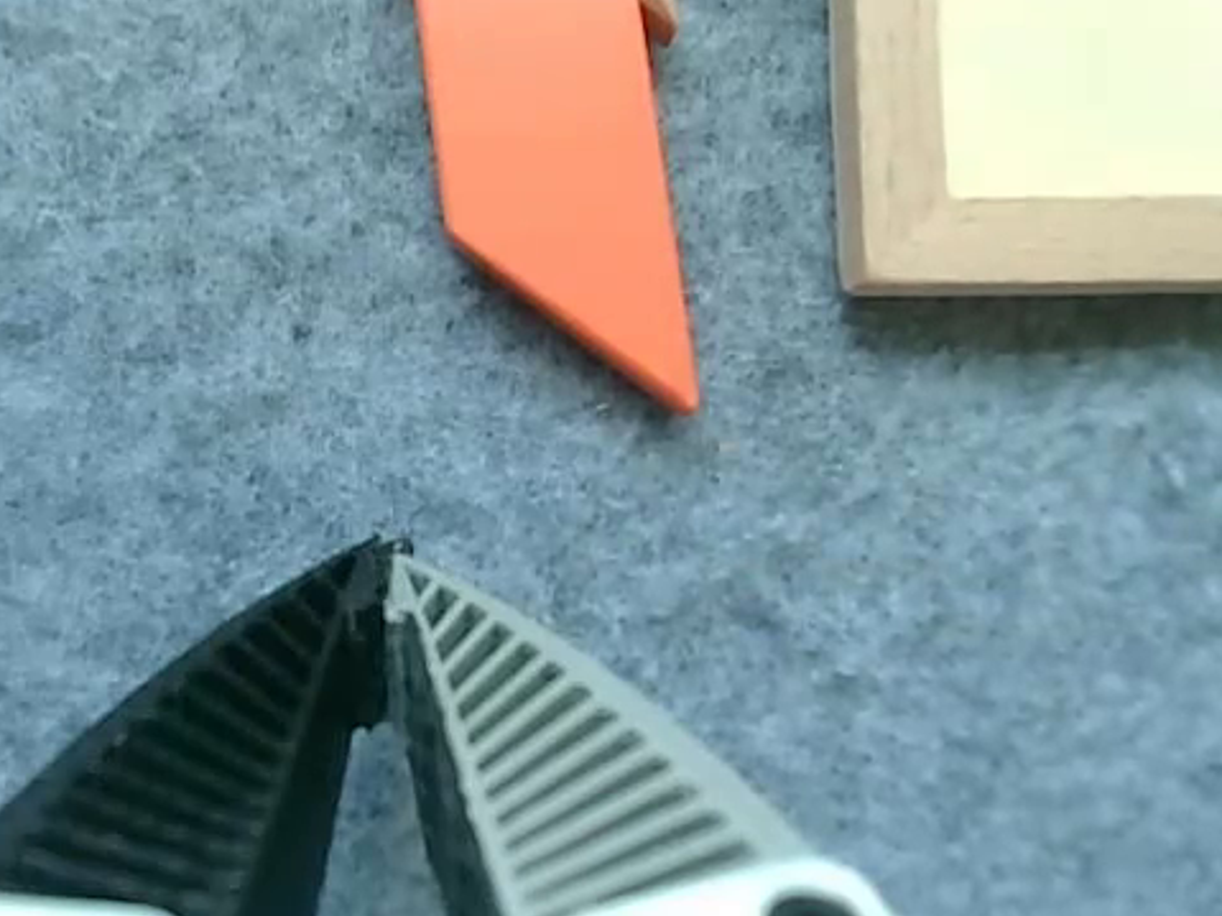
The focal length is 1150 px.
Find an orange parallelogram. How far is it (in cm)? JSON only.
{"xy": [547, 146], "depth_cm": 12.8}
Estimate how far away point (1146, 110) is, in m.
0.133
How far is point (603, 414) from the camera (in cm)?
13.5
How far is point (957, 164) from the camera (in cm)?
13.1
